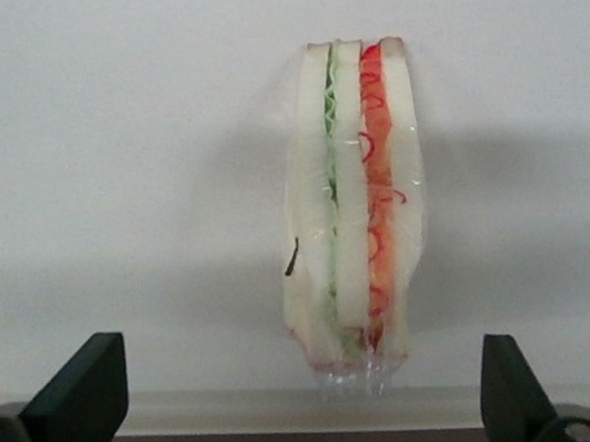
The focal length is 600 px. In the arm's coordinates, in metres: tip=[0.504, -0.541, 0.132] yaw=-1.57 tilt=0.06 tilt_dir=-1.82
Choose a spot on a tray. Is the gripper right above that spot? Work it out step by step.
Tray: at (95, 48)
Spot straight below the gripper: (310, 260)
Error right in the image ~ -0.098 m
Error up in the image ~ 0.078 m
Image right, in the arm's axes = (cos(yaw), sin(yaw)) = (cos(-1.57), sin(-1.57)) = (0.001, -1.000)
Image up, in the arm's axes = (-sin(yaw), cos(yaw)) = (1.000, 0.001)
Move = error right * image right + error up * image up = -0.098 * (0.001, -1.000) + 0.078 * (1.000, 0.001) = (0.078, 0.098) m
Target = tip + move = (0.504, -0.541) + (0.078, 0.098) = (0.582, -0.443) m
Length of the move = sqrt(0.078**2 + 0.098**2) = 0.125 m
Lined up (within 0.02 m)? 0.125 >= 0.02, so no
